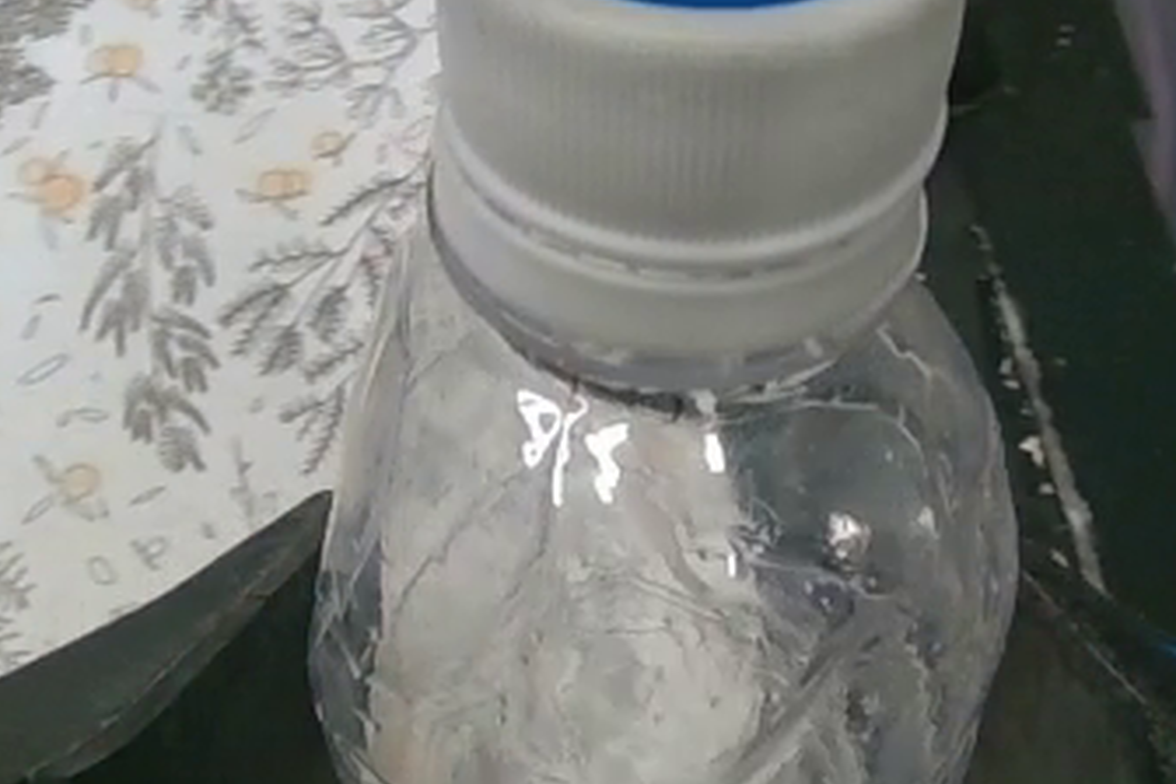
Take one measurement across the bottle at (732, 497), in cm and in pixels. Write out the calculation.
True span: about 5.5 cm
Edges: (349, 432), (1011, 545)
Span in pixels = sqrt((1011 - 349)^2 + (545 - 432)^2) = 672 px
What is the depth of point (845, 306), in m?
0.085
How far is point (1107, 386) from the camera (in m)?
0.378
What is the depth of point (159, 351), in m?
0.369
